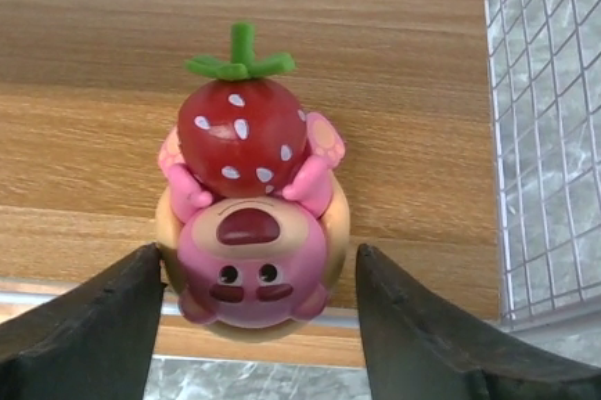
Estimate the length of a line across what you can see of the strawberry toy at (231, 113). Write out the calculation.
Physical size ≈ 2.8 cm
Endpoints: (177, 124), (297, 100)
Size in the image = √((297 − 177)² + (124 − 100)²) = 122 px
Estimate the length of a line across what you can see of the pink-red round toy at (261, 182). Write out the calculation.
Physical size ≈ 4.2 cm
Endpoints: (168, 182), (337, 182)
Size in the image = 337 − 168 = 169 px
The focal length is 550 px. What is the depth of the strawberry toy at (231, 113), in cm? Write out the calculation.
Depth = focal length × physical size ÷ size in the image = 550 × 2.8 ÷ 122 = 12.6 cm
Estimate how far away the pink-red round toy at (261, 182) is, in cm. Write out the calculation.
Depth = focal length × physical size ÷ size in the image = 550 × 4.2 ÷ 169 = 13.7 cm
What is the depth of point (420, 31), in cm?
18.9
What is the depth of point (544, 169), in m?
0.444
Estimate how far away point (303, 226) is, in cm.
12.9
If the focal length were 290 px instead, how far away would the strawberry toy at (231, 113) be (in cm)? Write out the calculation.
Depth = focal length × physical size ÷ size in the image = 290 × 2.8 ÷ 122 = 6.7 cm
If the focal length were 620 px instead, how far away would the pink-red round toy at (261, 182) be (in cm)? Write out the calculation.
Depth = focal length × physical size ÷ size in the image = 620 × 4.2 ÷ 169 = 15.4 cm
